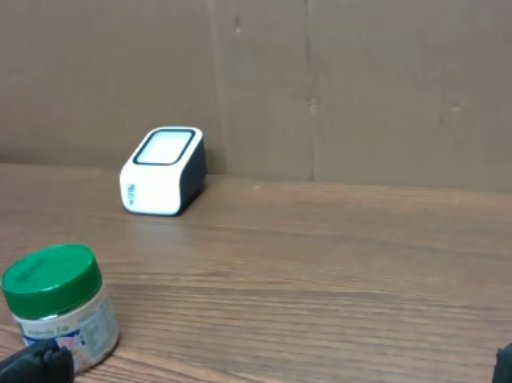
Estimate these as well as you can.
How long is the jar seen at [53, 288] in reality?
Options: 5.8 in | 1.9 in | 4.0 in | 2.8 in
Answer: 4.0 in
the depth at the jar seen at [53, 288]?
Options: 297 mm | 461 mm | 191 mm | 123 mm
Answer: 297 mm
